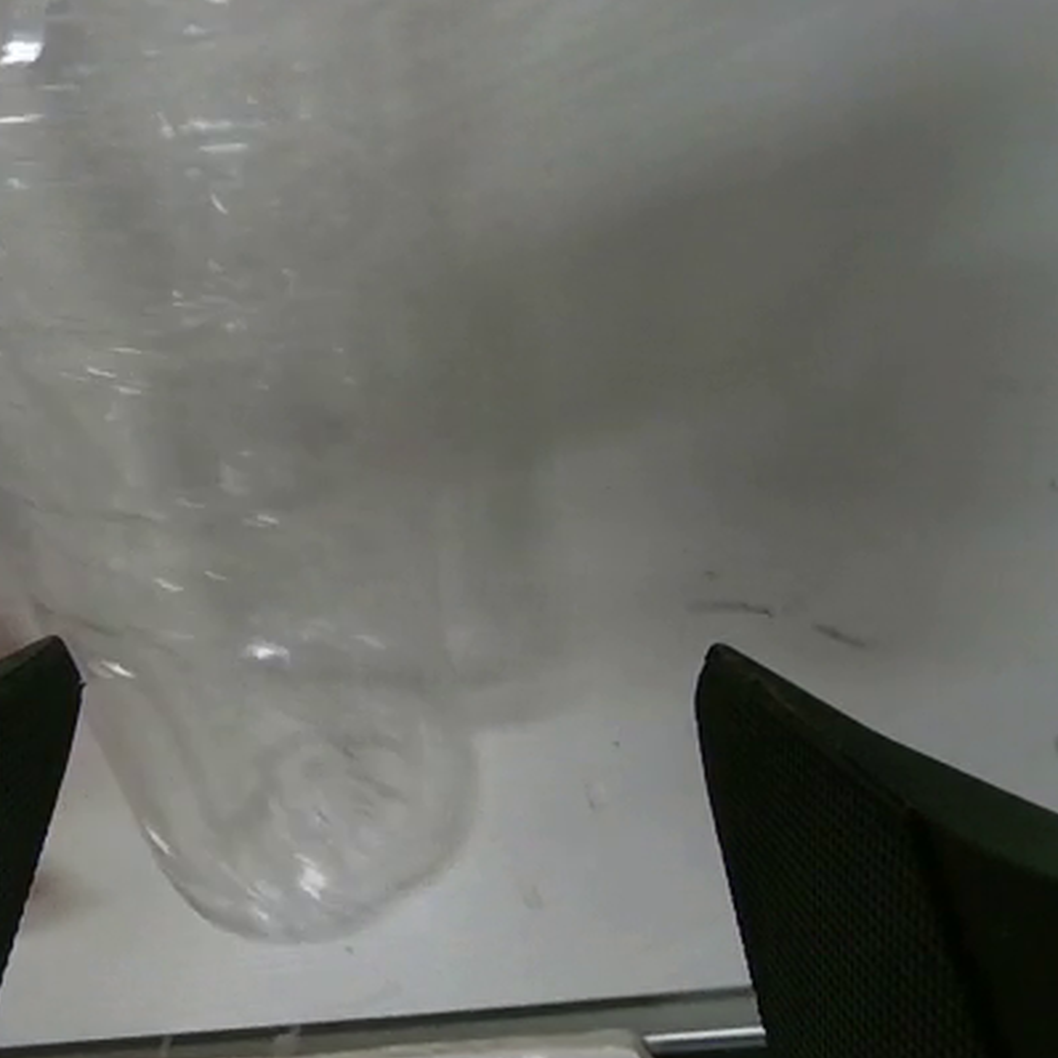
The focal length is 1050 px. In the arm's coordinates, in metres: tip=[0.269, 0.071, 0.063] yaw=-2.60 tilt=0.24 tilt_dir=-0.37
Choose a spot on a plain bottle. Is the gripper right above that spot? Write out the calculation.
Plain bottle: at (243, 426)
Where the gripper would land: (437, 456)
Error right in the image ≈ -0.036 m
Error up in the image ≈ 0.002 m
Image right, in the arm's axes = (cos(yaw), sin(yaw)) = (cos(-2.60), sin(-2.60)) = (-0.857, -0.516)
Image up, in the arm's axes = (-sin(yaw), cos(yaw)) = (0.516, -0.857)
Move = error right × image right + error up × image up = -0.036 × (-0.857, -0.516) + 0.002 × (0.516, -0.857) = (0.032, 0.017) m
New position = tip + move = (0.269, 0.071) + (0.032, 0.017) = (0.301, 0.088) m
Length of the move = √(0.032² + 0.017²) = 0.036 m
Lined up (within 0.02 m)? 0.036 ≥ 0.02, so no
